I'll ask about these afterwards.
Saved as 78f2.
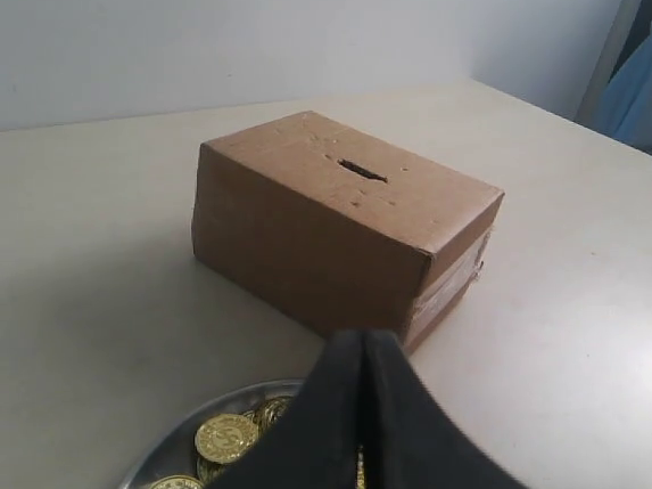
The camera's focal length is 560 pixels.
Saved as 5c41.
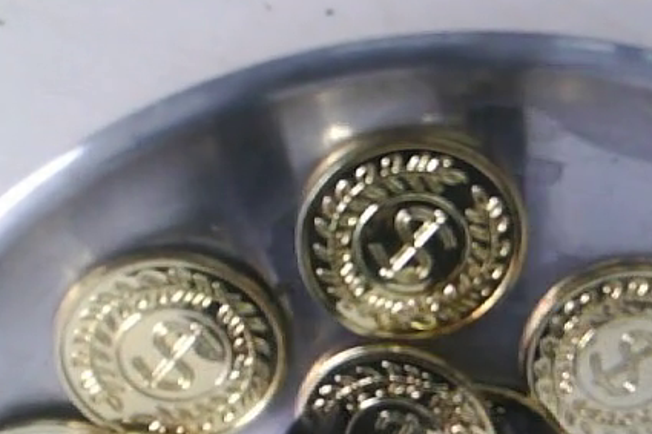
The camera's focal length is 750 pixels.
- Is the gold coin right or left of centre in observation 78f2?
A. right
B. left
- B.
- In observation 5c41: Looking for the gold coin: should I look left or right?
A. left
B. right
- A.
